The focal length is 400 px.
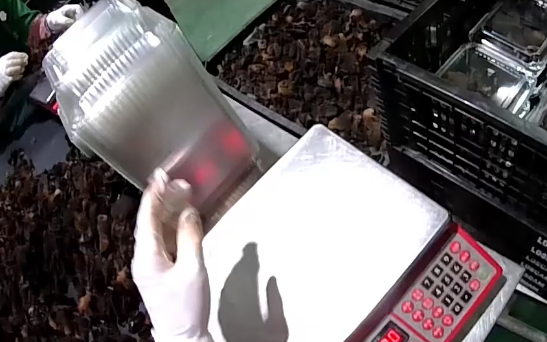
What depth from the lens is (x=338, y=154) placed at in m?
0.494

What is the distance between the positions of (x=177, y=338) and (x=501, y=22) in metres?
0.637

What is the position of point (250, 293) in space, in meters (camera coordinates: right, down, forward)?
(-0.031, 0.140, 0.446)

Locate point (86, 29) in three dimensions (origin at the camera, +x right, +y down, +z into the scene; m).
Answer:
(-0.310, -0.212, 0.553)

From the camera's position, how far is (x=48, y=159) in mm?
913

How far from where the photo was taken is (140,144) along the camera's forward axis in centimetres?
51.7

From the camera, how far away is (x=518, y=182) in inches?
15.86

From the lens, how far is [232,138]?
1.949 ft

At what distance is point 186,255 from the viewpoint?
325 millimetres

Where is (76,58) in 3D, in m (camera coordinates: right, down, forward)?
(-0.310, -0.162, 0.537)

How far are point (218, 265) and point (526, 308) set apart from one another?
1181 mm

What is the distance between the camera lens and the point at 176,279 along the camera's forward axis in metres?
0.312

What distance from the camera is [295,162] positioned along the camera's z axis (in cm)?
50.8

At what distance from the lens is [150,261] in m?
0.317

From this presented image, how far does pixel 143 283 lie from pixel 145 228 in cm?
4.7
